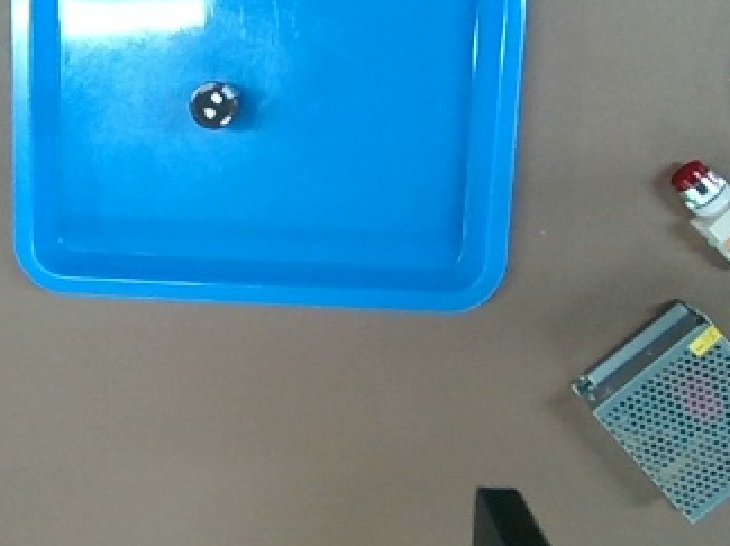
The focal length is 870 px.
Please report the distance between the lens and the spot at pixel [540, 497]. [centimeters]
67.0 centimeters.

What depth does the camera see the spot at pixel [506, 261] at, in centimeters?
59.7 centimeters.

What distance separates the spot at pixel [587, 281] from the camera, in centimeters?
63.5 centimeters.

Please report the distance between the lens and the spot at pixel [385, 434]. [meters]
0.651 meters.

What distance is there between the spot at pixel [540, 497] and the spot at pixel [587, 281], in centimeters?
16.5 centimeters.

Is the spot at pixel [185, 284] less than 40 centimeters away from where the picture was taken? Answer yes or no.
No.

